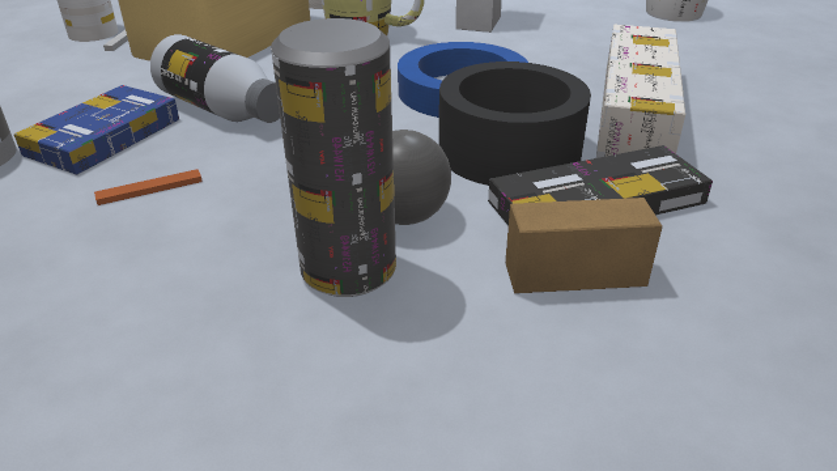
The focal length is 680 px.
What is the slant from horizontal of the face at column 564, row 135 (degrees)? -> 90 degrees.
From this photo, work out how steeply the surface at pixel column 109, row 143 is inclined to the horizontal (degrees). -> 90 degrees.
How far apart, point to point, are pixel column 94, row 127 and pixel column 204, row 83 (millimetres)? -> 83 mm.
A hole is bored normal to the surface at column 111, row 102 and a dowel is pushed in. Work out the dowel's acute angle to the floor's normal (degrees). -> 0 degrees.
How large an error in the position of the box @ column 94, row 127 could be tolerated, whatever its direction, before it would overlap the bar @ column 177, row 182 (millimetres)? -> 37 mm.
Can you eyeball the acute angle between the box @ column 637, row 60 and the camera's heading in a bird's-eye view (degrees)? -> 15 degrees.
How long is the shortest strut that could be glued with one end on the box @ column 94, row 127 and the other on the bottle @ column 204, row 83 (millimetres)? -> 9 mm.
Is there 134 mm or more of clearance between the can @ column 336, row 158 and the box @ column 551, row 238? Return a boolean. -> False
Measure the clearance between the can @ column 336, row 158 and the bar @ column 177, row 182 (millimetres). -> 118 mm.
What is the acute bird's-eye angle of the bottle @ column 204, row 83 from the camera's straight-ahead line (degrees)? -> 50 degrees.
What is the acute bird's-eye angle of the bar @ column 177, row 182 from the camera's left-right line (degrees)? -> 26 degrees.
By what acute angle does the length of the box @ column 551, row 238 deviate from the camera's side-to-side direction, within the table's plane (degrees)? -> 4 degrees.
